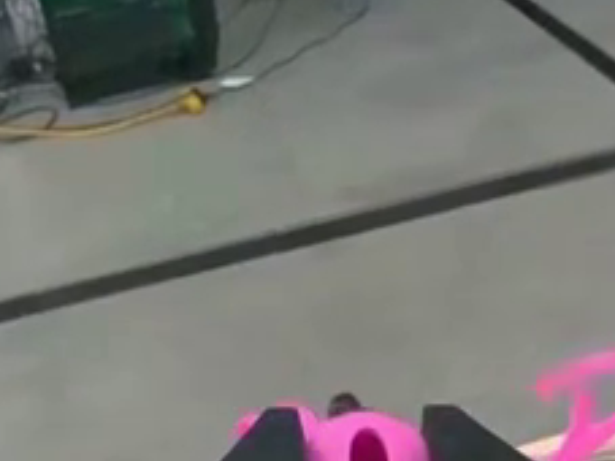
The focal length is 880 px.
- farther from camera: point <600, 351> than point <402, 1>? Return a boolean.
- False
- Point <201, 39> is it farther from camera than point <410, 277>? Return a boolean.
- True
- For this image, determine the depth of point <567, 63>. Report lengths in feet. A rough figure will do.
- About 9 ft.
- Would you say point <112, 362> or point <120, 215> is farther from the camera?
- Point <120, 215>.
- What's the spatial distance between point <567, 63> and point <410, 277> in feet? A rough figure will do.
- About 4 ft.
